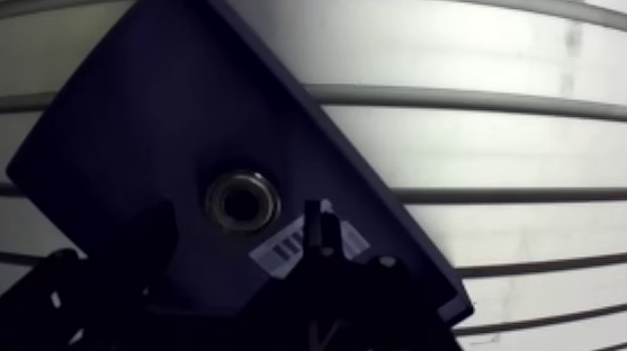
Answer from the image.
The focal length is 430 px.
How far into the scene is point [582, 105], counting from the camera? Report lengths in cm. 19.5
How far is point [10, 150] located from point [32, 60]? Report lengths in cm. 5.5
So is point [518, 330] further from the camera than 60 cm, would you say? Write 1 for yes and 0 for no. 0
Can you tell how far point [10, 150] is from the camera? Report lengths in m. 0.193
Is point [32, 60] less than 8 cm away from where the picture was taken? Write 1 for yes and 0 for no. 0
